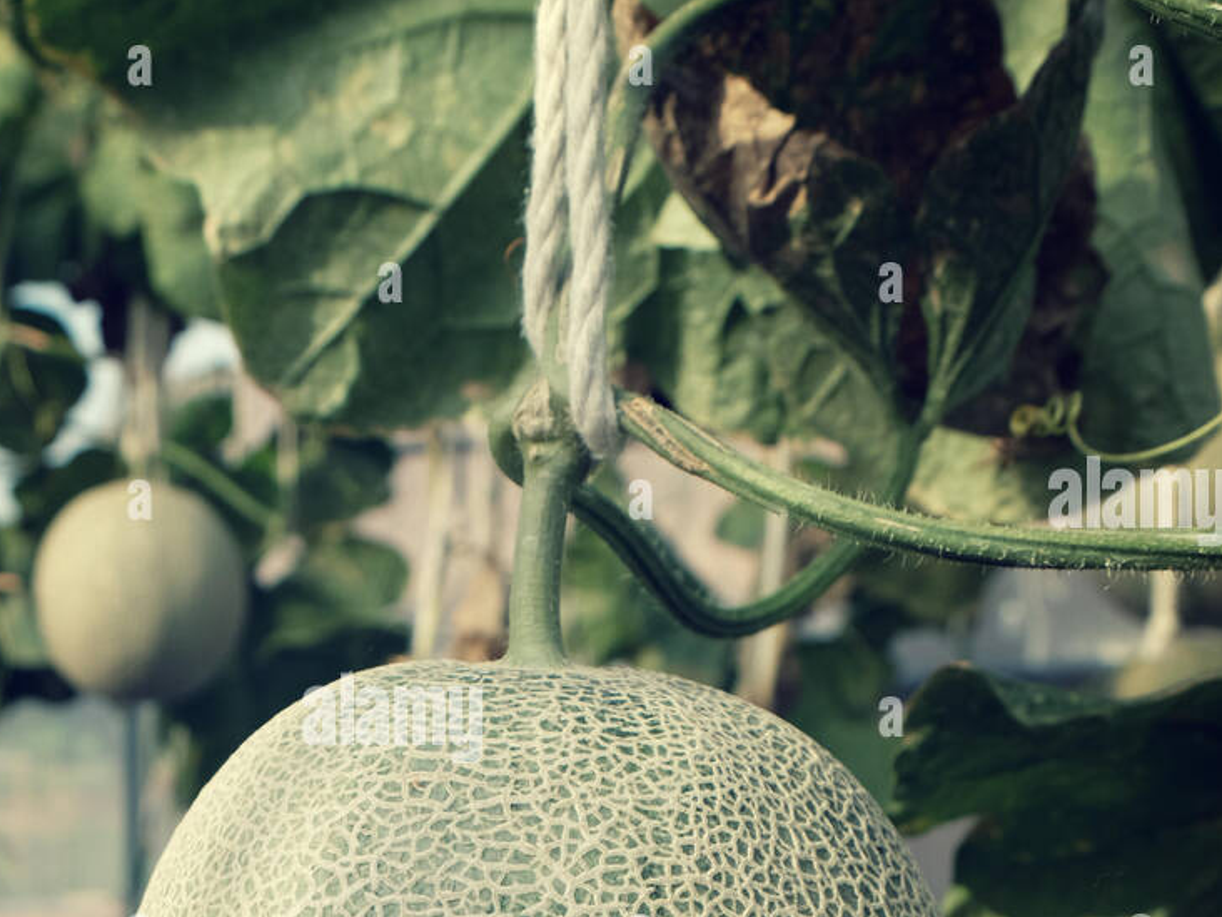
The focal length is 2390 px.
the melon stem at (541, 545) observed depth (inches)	15
